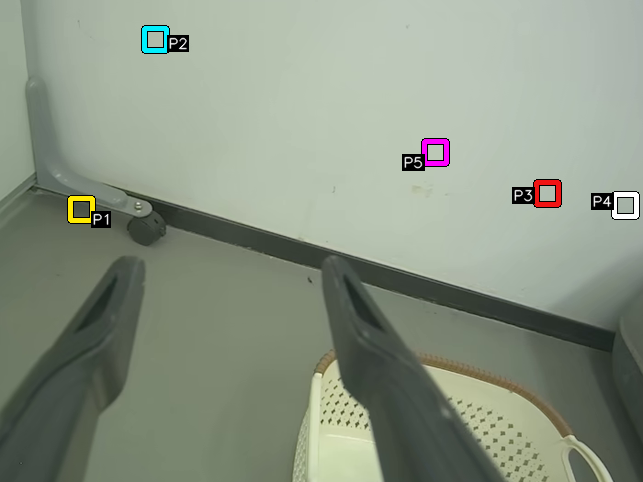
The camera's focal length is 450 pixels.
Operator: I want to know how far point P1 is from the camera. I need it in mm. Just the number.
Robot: 761
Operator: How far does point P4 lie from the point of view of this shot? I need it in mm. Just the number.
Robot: 725
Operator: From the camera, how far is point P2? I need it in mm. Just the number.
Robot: 616
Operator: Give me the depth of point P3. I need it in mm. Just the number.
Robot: 723
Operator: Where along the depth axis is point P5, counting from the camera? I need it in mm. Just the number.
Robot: 698
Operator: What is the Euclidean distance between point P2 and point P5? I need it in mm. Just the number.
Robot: 436
